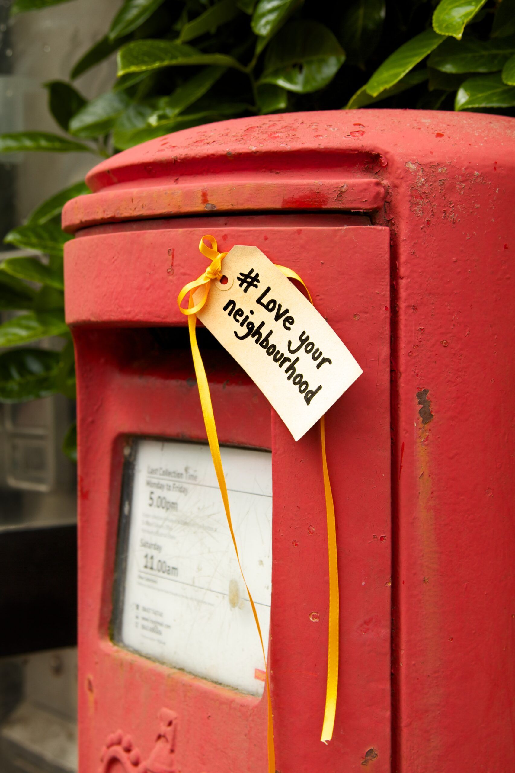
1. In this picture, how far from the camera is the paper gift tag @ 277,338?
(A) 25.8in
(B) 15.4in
A
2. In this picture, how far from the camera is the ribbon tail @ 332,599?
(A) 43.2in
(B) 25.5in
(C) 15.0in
B
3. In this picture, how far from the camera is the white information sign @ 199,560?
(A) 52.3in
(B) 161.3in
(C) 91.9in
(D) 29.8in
D
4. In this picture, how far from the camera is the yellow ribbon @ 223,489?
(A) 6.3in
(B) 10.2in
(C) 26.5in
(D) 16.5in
C
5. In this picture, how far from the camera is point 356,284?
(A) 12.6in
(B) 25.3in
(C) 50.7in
B
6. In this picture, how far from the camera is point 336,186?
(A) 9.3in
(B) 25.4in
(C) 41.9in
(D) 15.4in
B
